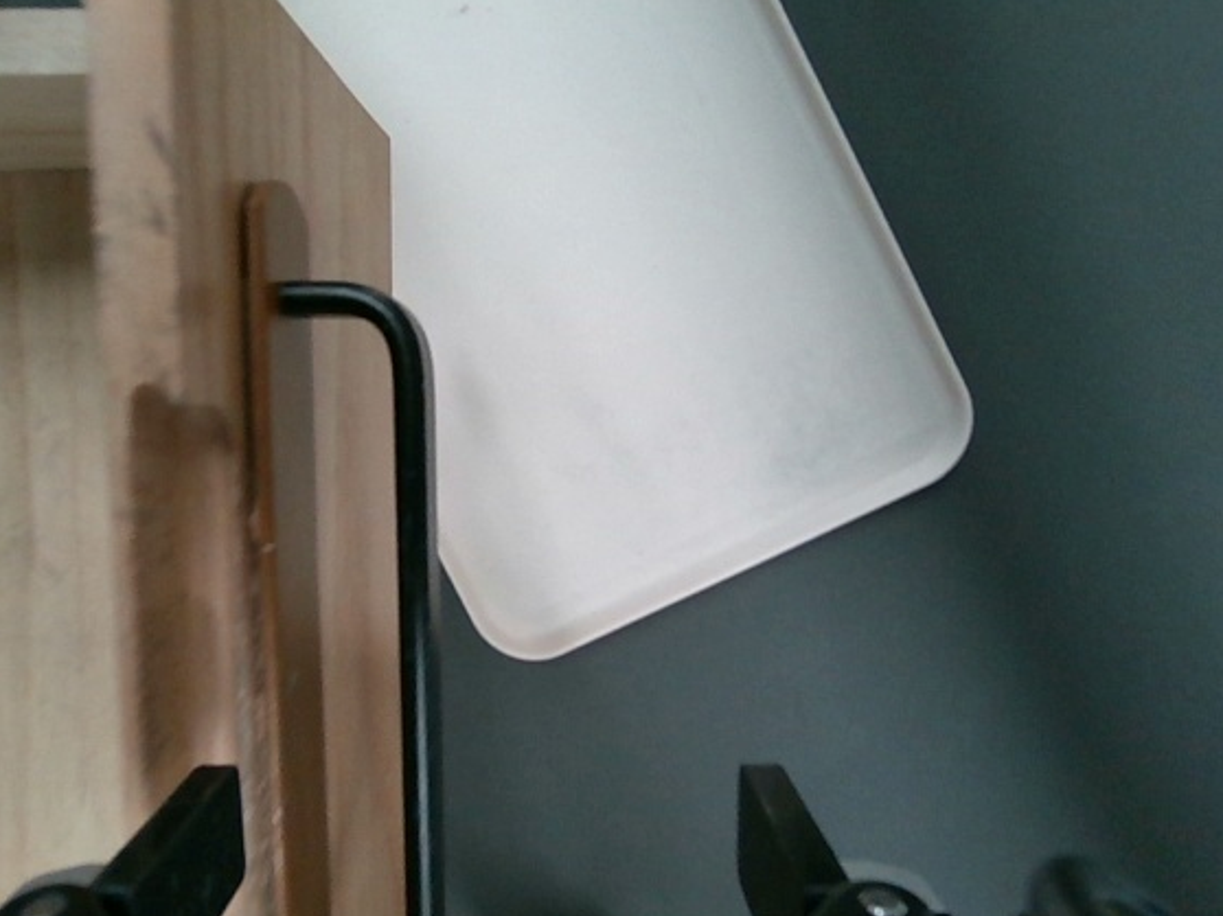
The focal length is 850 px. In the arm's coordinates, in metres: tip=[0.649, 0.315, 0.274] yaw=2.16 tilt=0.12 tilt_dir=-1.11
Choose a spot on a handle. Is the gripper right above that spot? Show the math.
Handle: at (415, 601)
Where the gripper would land: (585, 529)
Error right in the picture ~ -0.017 m
Error up in the picture ~ 0.029 m (as if seen from straight overhead; perspective puts the point's pixel below the landing spot)
Picture right, in the arm's axes = (cos(yaw), sin(yaw)) = (cos(2.16), sin(2.16)) = (-0.556, 0.831)
Picture up, in the arm's axes = (-sin(yaw), cos(yaw)) = (-0.831, -0.556)
Move = error right * picture right + error up * picture up = -0.017 * (-0.556, 0.831) + 0.029 * (-0.831, -0.556) = (-0.015, -0.030) m
Goal = tip + move = (0.649, 0.315) + (-0.015, -0.030) = (0.634, 0.285) m
Length of the move = sqrt((-0.015)**2 + (-0.030)**2) = 0.034 m
Lined up (within 0.02 m)? 0.034 >= 0.02, so no
